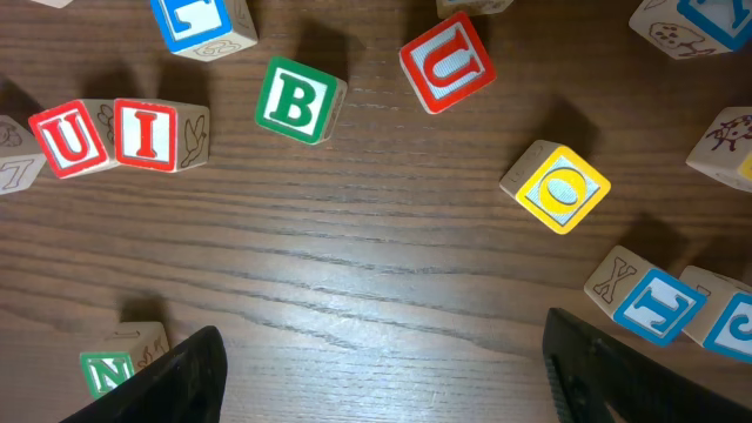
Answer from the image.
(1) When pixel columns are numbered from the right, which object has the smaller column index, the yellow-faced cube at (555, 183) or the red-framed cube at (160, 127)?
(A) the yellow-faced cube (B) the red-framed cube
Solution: A
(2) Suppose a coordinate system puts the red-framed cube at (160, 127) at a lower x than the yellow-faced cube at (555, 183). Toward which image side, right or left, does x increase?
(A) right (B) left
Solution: A
